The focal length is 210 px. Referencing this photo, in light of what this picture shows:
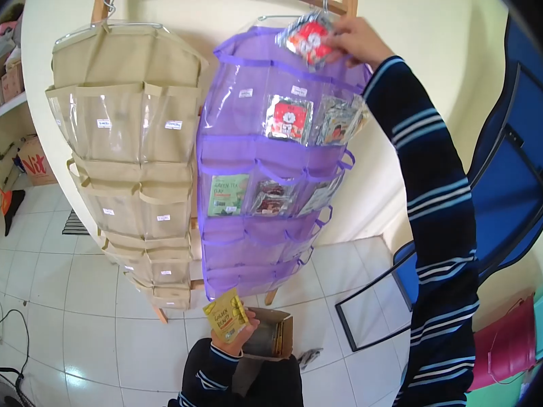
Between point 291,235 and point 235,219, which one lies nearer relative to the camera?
point 235,219

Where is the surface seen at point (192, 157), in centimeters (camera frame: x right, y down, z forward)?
(-12.6, -7.5, 31.2)

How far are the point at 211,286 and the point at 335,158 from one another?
45.8 cm

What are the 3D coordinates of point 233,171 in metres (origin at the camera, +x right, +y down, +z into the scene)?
(-0.063, -0.054, 0.343)

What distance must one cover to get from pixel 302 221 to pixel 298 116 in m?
0.263

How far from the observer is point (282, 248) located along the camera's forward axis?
50.8 centimetres

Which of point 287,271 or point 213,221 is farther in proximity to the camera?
point 287,271

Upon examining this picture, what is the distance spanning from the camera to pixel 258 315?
0.545 m

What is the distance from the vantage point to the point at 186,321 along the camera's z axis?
649mm

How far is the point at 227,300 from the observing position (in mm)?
298

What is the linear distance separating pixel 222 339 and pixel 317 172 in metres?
0.347

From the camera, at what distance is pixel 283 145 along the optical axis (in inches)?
13.83

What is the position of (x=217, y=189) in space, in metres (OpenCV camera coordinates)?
(-0.100, -0.027, 0.377)

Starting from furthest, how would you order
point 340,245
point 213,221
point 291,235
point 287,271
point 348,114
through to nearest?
point 340,245 → point 287,271 → point 291,235 → point 213,221 → point 348,114

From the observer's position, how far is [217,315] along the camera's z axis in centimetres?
27.3

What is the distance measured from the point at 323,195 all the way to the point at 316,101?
20.8 centimetres

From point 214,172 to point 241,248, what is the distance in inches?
8.70

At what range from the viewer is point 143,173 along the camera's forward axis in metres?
0.272

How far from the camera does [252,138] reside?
33.8 cm

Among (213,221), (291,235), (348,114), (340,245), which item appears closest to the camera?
(348,114)

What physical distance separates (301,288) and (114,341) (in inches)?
32.64

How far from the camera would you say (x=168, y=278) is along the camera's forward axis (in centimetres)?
42.8
